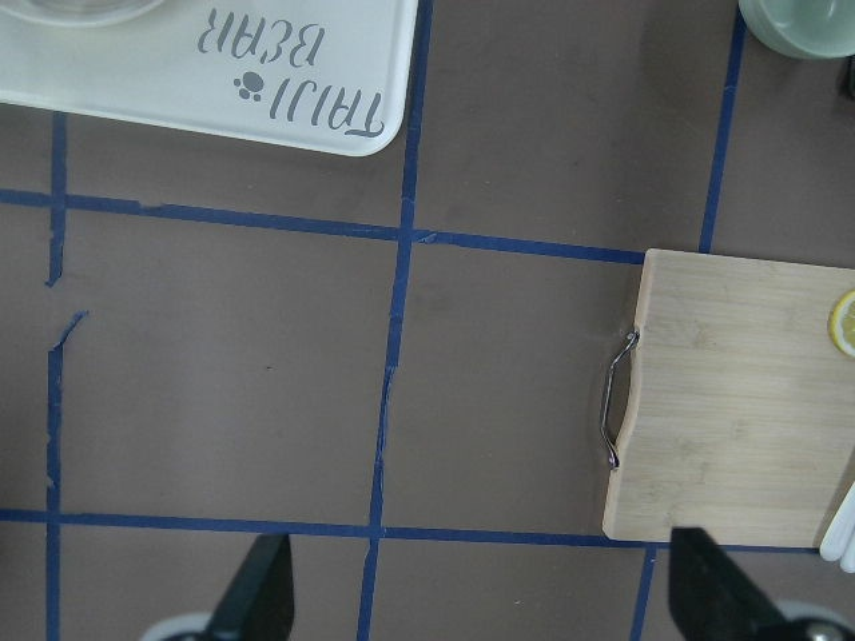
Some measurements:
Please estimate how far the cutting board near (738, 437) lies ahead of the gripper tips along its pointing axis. About 33.5 centimetres.
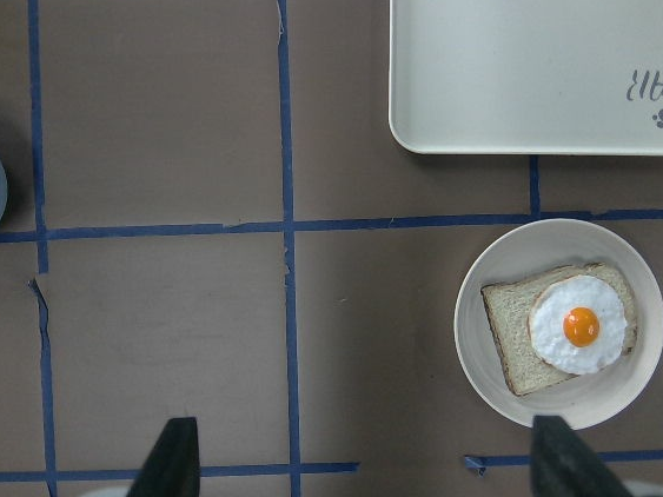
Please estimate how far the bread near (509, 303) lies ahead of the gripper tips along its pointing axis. About 34.9 centimetres.
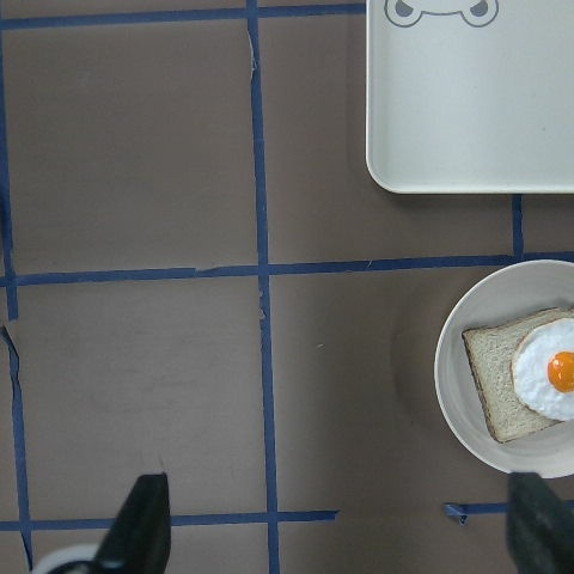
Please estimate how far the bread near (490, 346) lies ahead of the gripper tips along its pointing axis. About 34.4 centimetres.
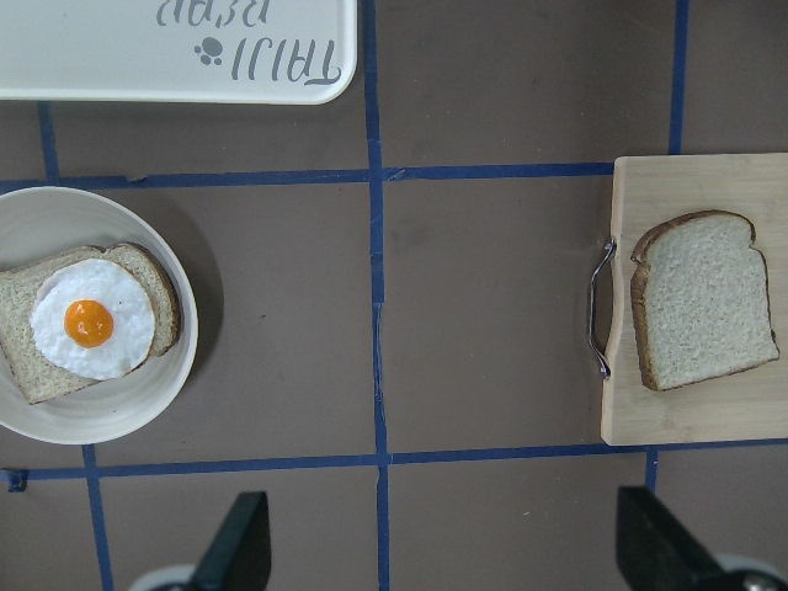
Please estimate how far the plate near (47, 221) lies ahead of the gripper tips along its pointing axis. About 27.8 centimetres.
